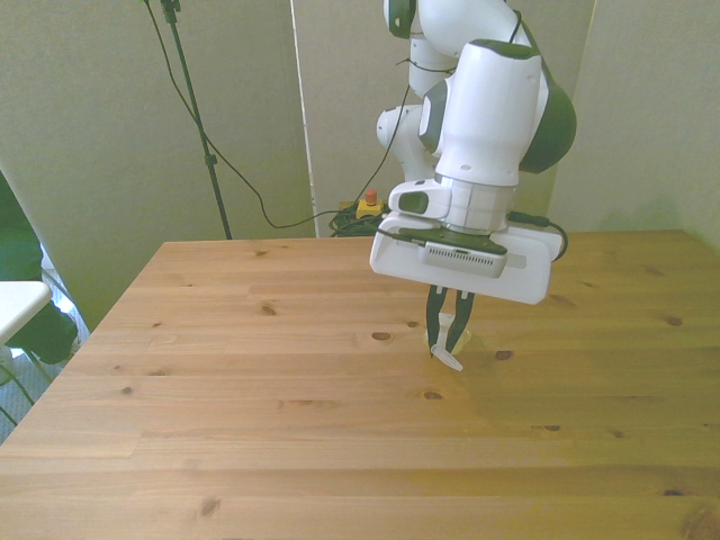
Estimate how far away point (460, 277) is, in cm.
49.4
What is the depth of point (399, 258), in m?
0.507
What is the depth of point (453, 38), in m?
0.620
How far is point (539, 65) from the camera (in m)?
0.406
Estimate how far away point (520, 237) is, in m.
0.463
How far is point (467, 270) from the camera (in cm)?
48.9
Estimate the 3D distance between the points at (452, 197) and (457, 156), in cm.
4.0
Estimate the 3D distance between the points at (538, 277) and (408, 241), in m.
0.144
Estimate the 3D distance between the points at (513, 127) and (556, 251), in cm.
14.4
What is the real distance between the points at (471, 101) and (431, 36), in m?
0.287
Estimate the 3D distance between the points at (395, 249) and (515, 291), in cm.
14.0
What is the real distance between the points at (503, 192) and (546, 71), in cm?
22.6
